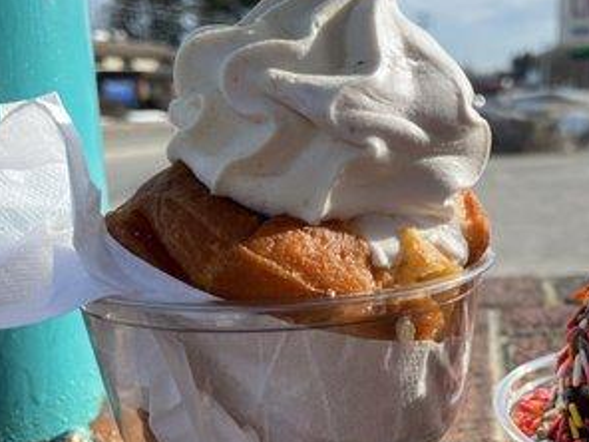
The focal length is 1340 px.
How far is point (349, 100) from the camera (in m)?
0.339
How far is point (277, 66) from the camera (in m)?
0.344
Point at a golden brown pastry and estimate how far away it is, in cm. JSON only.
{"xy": [269, 243], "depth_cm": 32.1}
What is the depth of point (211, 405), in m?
0.328
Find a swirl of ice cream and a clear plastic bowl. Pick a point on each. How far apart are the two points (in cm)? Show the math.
Swirl of ice cream: at (331, 110), depth ≈ 33.6 cm
Clear plastic bowl: at (291, 431), depth ≈ 33.1 cm
Offset across the image ≈ 8.0 cm
Depth offset = 33.6 - 33.1 = 0.5 cm
Distance = √(offset across the image² + depth offset²) = √(8.0² + 0.5²) = 8.0 cm
